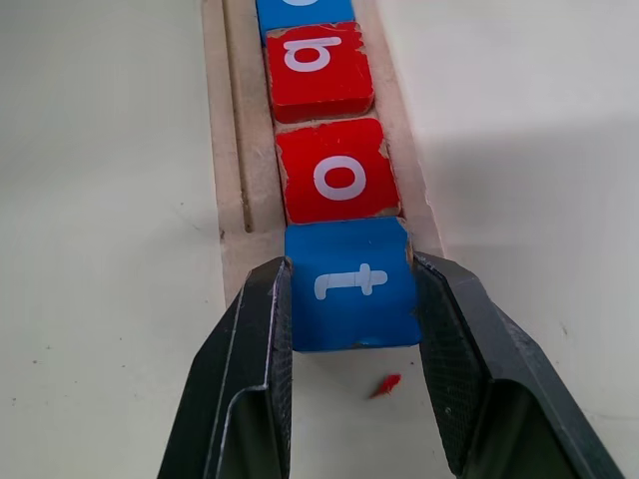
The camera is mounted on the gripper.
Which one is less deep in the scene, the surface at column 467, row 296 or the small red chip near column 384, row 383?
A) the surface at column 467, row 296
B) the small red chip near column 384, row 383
A
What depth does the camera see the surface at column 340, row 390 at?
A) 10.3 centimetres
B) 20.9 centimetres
A
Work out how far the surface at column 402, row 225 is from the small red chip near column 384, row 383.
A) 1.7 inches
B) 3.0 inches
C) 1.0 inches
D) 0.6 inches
A
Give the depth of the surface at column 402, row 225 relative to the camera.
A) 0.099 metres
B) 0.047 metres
A
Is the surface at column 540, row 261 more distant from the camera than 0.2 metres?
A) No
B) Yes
A
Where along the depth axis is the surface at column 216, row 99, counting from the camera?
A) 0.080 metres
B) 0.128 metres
B
